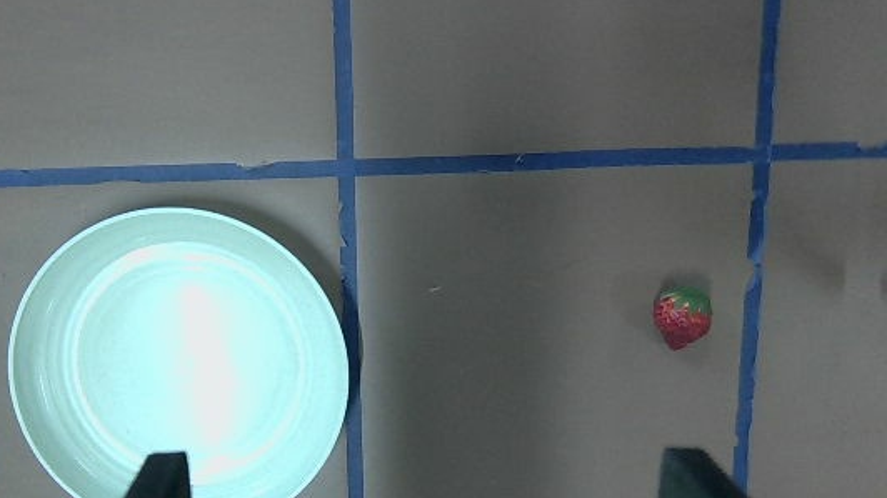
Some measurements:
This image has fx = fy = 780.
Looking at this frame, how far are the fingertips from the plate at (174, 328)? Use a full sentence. The straight-line distance between the gripper tips and the plate at (174, 328) is 32.9 cm.
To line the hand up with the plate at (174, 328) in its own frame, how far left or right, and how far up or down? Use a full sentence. It's 13.3 cm left and 5.1 cm down in the gripper's frame.
